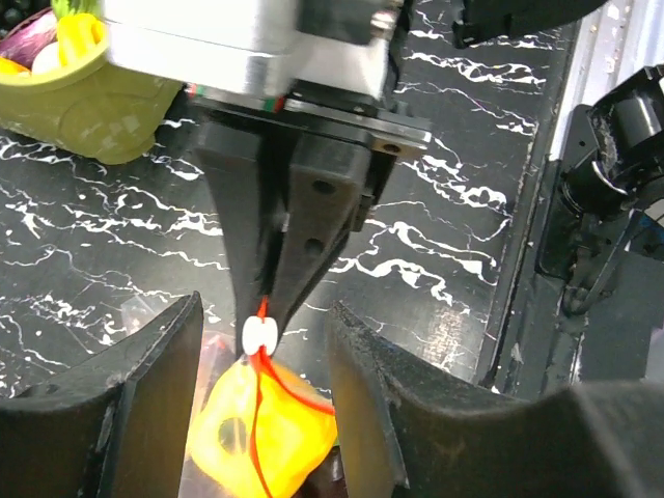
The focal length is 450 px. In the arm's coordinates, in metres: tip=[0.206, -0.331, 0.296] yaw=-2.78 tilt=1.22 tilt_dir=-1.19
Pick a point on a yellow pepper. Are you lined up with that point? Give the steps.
Yellow pepper: at (81, 28)
Where the gripper would land if lowered vertically: (269, 332)
Error right in the picture ≈ -0.180 m
Error up in the picture ≈ 0.300 m
Picture right, in the arm's axes = (cos(yaw), sin(yaw)) = (cos(-2.78), sin(-2.78)) = (-0.935, -0.354)
Picture up, in the arm's axes = (-sin(yaw), cos(yaw)) = (0.354, -0.935)
Move = error right × picture right + error up × picture up = -0.180 × (-0.935, -0.354) + 0.300 × (0.354, -0.935) = (0.274, -0.217) m
New position = tip + move = (0.206, -0.331) + (0.274, -0.217) = (0.480, -0.548) m
Distance to move = √(0.274² + (-0.217)²) = 0.350 m
Lined up (within 0.02 m)? 0.350 ≥ 0.02, so no
